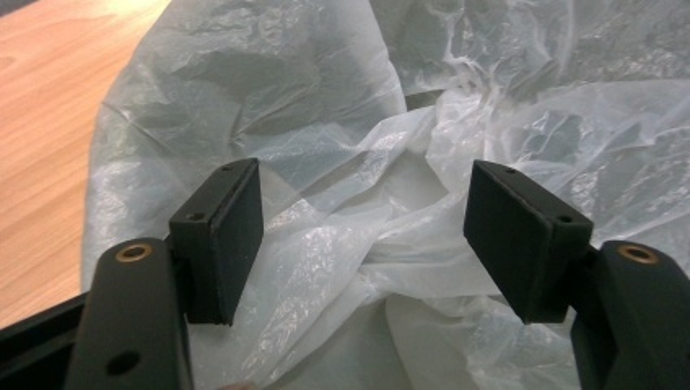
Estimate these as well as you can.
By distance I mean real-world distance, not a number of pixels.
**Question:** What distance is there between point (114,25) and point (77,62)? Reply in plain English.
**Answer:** They're about 46mm apart.

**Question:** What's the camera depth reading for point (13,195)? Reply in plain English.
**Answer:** Around 255mm.

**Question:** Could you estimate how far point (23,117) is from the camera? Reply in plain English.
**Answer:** Somewhere near 272mm.

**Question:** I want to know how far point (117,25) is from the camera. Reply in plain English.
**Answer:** The camera is 306mm from point (117,25).

